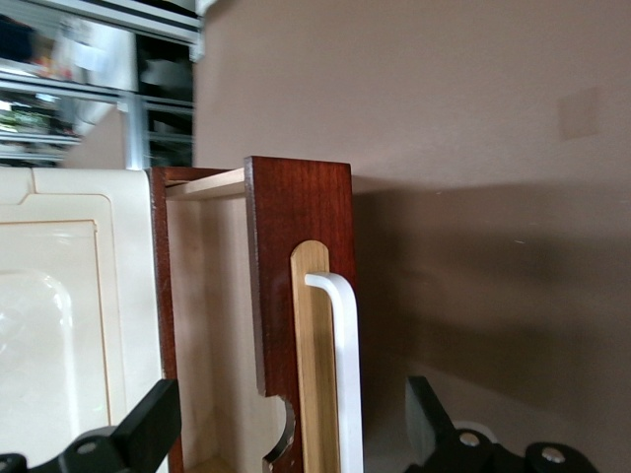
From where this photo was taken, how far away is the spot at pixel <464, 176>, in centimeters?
About 30.5cm.

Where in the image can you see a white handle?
<340, 366>

